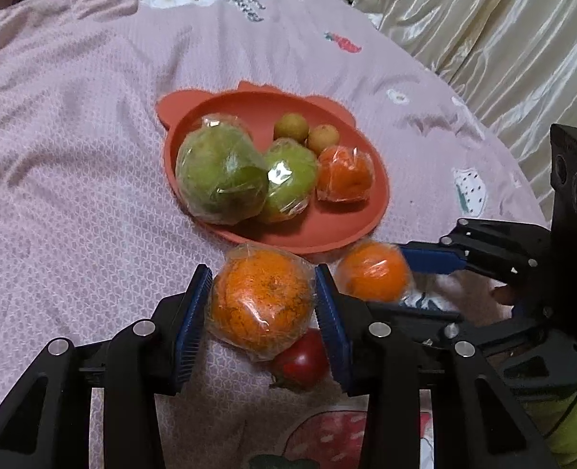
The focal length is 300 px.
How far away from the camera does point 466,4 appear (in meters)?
0.926

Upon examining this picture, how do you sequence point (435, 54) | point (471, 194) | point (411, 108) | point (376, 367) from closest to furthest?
point (376, 367)
point (471, 194)
point (411, 108)
point (435, 54)

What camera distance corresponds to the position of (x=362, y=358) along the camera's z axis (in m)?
0.075

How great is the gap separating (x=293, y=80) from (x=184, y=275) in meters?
0.211

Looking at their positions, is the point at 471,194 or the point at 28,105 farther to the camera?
the point at 471,194

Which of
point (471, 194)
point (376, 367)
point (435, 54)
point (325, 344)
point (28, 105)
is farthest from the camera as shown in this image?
point (435, 54)

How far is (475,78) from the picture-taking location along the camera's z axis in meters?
1.180

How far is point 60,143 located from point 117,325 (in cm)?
10.5

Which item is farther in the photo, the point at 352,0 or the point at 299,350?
the point at 352,0

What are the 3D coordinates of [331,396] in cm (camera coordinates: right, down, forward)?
(2.5, 8.7, 14.1)

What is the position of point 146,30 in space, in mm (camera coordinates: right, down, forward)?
(-133, -192, 207)

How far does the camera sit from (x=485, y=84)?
1.153m

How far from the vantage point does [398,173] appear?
24.0 centimetres

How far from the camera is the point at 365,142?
0.223 meters

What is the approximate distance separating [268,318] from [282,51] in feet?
0.963

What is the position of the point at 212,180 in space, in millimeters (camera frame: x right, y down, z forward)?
(-33, -23, 124)

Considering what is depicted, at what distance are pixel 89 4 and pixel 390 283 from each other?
15.31 inches

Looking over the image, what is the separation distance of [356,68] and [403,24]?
4.181ft

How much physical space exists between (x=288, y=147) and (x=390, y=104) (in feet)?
0.669

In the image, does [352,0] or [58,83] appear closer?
[58,83]

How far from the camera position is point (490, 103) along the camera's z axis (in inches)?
45.82

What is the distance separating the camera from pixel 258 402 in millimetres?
123

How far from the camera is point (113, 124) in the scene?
5.70 inches
